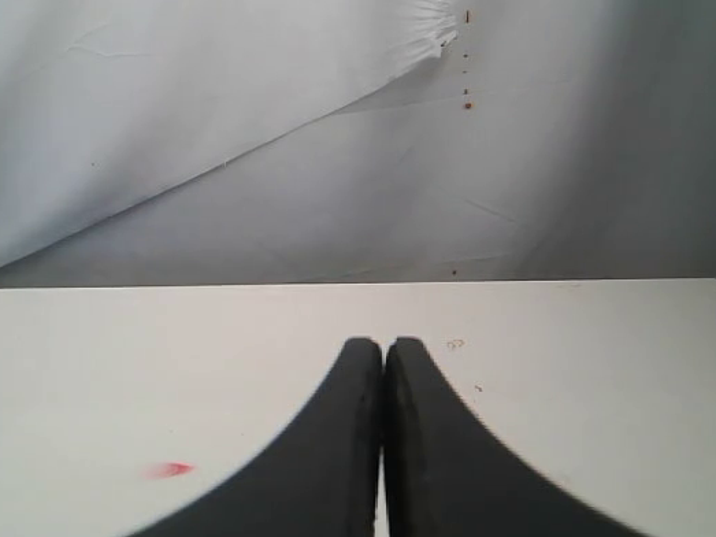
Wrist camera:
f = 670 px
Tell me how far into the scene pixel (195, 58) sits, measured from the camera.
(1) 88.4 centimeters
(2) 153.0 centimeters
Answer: 1
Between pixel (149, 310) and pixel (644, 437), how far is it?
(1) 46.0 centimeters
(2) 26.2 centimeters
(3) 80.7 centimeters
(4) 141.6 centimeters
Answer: 1
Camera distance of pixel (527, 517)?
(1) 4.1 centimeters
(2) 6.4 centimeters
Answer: 2
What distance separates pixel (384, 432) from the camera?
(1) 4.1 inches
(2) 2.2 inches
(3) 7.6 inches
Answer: 1
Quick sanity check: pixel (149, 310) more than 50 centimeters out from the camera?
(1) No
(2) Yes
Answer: 2
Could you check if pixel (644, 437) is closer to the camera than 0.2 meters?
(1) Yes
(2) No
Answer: 2
